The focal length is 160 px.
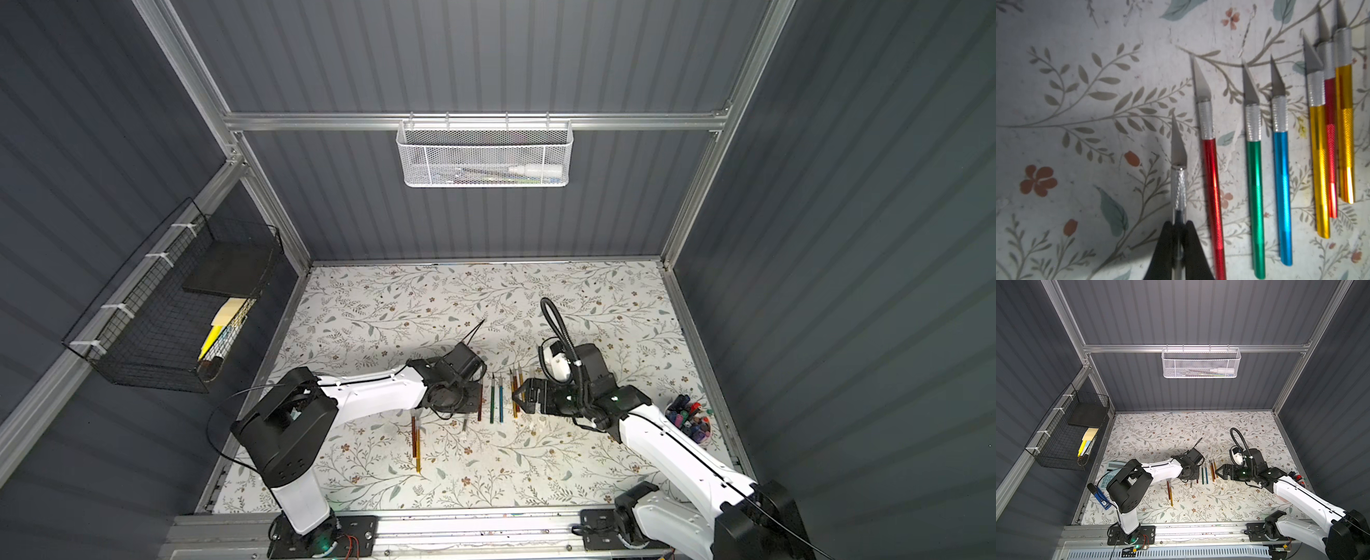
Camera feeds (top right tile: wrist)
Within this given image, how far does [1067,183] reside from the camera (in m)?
0.08

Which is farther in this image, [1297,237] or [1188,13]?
[1297,237]

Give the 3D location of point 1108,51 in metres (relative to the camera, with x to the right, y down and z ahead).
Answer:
(-0.038, -0.041, 0.077)

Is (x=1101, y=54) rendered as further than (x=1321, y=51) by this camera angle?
No

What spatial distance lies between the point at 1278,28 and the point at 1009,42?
0.14 meters

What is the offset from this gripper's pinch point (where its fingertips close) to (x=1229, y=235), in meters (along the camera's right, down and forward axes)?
(0.035, 0.011, 0.014)

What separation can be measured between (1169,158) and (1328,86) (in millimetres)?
110

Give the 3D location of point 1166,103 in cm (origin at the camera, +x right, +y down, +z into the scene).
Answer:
(-0.9, -1.9, 8.7)

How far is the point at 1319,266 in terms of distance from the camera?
13.4 cm

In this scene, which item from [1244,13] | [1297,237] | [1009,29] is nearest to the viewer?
[1009,29]

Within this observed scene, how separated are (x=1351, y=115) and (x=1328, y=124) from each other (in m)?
0.02

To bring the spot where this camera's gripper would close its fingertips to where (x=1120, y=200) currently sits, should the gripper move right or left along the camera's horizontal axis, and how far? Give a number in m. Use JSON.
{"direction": "left", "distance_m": 0.032}

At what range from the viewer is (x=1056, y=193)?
3.15 inches

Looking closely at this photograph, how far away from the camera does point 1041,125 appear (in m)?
0.07

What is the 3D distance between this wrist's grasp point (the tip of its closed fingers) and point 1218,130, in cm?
6.1

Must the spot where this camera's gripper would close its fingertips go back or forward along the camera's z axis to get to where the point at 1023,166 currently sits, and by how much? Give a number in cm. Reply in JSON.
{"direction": "back", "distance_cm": 2.0}

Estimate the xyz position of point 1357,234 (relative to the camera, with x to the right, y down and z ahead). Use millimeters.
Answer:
(147, 75, 139)

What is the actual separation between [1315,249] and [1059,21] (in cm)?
21.9

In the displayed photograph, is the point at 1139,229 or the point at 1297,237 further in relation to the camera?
the point at 1297,237

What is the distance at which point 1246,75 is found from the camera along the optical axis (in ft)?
0.31

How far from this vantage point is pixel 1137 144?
3.40 inches

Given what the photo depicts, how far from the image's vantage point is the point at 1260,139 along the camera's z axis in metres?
0.10

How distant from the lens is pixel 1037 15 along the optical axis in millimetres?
69

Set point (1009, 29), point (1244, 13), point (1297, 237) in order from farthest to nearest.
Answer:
point (1297, 237) → point (1244, 13) → point (1009, 29)

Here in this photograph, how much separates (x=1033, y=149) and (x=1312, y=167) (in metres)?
0.17

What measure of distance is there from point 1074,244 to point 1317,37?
188 millimetres

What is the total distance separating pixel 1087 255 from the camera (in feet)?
0.29
